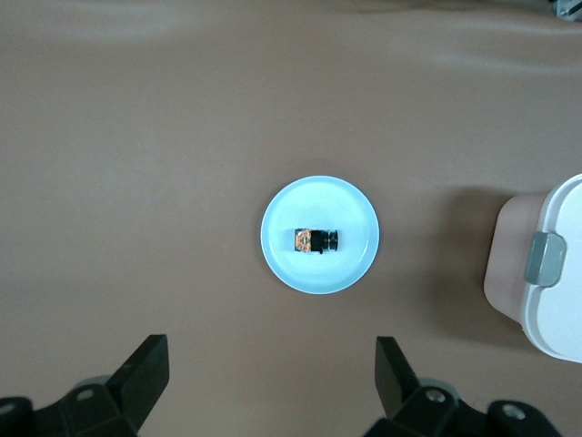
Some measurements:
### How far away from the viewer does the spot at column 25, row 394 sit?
56.7 cm

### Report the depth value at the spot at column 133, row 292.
56.5 cm

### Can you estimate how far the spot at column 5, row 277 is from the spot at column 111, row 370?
22.3 cm

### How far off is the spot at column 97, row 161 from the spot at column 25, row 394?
39.5 cm

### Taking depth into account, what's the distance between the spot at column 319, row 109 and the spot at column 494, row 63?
29.5 cm

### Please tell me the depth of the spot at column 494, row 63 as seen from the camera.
56.8 cm

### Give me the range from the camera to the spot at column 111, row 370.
57.0 cm

